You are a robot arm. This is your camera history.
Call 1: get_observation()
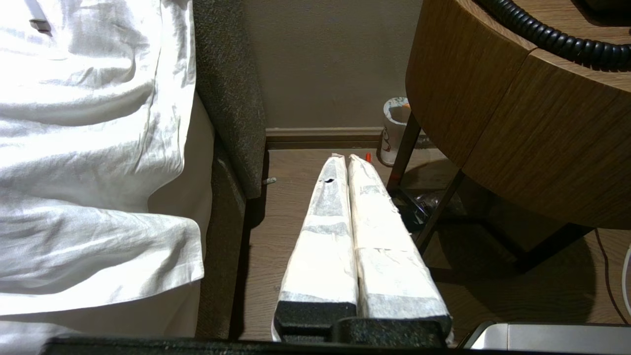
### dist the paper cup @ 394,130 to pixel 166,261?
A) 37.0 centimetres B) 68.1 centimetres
B

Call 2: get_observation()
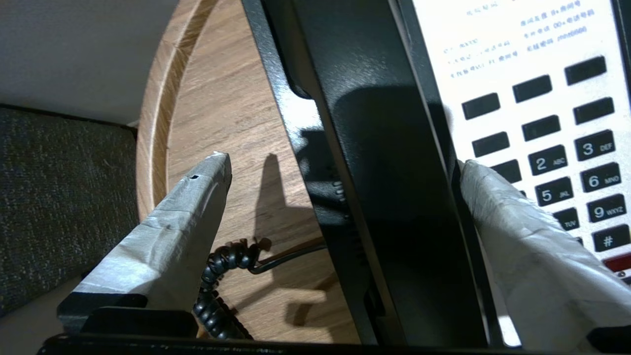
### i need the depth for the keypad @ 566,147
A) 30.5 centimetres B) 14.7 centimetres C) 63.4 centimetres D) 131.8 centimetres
B

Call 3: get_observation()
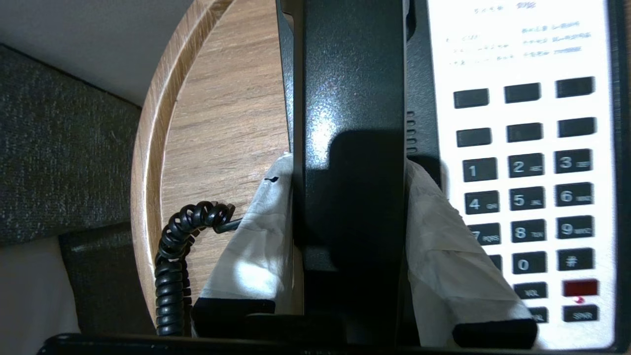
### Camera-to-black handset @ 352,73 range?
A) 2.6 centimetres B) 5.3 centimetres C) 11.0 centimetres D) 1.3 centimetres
C

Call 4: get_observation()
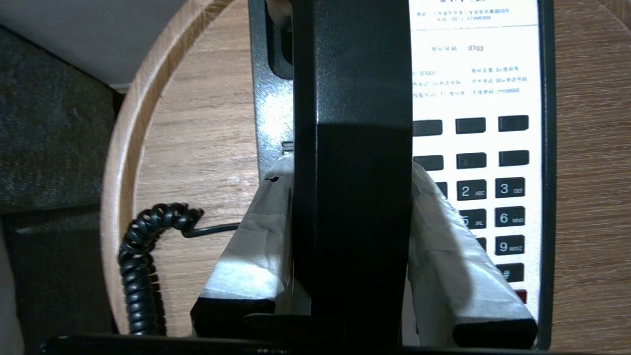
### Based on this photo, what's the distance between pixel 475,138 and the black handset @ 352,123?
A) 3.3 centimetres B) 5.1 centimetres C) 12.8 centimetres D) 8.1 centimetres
C

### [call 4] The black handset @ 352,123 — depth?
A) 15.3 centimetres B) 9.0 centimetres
B

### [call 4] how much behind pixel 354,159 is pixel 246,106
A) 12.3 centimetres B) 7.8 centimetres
A

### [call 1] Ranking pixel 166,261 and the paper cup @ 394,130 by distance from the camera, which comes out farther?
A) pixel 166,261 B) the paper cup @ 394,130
B

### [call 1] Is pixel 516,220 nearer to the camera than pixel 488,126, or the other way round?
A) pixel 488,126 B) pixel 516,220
A

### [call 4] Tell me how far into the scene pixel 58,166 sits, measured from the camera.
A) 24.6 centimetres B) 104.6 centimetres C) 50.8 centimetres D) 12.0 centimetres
C

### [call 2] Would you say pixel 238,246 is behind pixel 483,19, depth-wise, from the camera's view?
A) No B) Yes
B

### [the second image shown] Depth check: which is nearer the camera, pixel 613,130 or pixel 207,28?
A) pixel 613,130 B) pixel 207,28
A

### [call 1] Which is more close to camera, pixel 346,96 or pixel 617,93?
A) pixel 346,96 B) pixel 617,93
B

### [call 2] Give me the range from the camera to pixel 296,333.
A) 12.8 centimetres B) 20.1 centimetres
B

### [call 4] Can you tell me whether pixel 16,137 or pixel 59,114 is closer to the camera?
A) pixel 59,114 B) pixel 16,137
B

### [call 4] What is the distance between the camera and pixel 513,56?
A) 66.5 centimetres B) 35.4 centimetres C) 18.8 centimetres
C

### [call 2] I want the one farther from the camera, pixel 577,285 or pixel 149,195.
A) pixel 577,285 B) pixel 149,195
B

